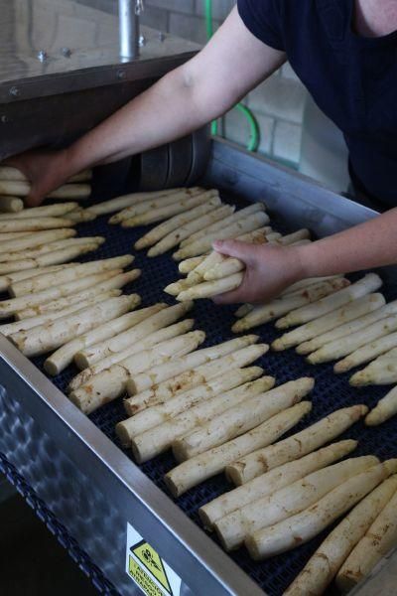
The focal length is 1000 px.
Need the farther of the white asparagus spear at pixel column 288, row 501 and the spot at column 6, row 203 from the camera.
spot at column 6, row 203
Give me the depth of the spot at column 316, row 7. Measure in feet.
4.2
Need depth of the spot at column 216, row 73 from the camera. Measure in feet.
4.8
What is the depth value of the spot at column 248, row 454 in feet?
3.7
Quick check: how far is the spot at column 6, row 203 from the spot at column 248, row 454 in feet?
1.9
